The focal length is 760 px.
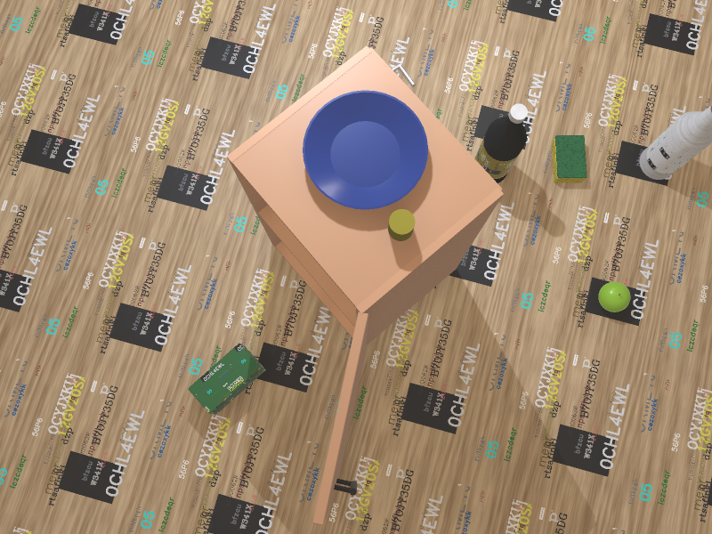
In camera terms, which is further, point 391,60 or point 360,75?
point 391,60

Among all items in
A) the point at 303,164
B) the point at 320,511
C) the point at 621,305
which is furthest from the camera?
the point at 621,305

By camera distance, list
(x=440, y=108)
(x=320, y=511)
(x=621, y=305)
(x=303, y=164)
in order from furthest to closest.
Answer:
(x=440, y=108)
(x=621, y=305)
(x=303, y=164)
(x=320, y=511)

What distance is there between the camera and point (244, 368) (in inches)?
57.15

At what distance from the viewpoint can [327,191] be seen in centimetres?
101.7

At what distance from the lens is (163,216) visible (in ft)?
5.229

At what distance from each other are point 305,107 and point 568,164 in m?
0.720

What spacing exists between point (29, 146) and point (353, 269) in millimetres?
963

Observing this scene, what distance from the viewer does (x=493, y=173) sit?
5.008 feet

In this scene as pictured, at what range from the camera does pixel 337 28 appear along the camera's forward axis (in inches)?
65.91

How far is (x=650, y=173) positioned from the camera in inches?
62.41

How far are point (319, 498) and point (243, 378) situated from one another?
522mm

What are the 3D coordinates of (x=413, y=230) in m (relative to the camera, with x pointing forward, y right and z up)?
(1.028, 0.078, 0.050)

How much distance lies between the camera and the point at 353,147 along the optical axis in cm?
104.7

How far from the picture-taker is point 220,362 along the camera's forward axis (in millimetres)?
1454

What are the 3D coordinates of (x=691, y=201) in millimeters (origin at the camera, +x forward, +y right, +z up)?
(1591, 705, 138)

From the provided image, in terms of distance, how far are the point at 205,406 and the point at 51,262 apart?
0.465 m

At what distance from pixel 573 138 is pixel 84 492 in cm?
122.2

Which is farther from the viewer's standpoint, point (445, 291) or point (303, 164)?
point (445, 291)

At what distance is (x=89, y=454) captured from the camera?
1.500m

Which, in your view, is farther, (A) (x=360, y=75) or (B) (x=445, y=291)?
(B) (x=445, y=291)

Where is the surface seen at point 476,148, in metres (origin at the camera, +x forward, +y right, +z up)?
(1.618, 0.258, 0.254)

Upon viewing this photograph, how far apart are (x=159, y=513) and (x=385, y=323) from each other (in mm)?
580
